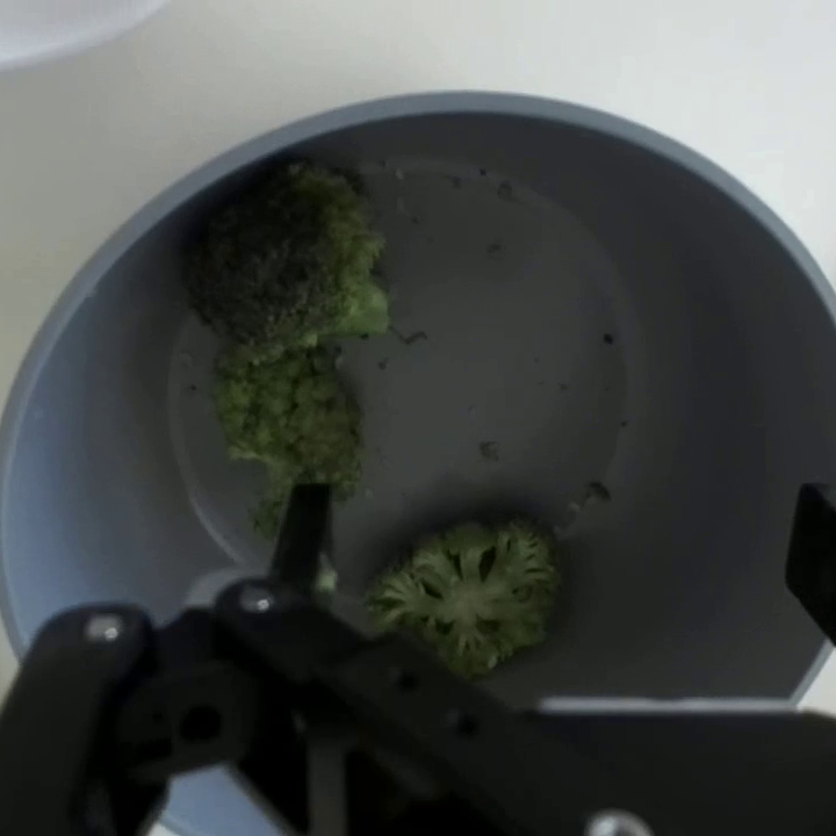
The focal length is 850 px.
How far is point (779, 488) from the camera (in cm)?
23.8
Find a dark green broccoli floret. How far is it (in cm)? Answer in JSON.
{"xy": [282, 292], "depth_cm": 21.9}
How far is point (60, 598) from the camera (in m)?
0.205
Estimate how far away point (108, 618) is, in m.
0.108
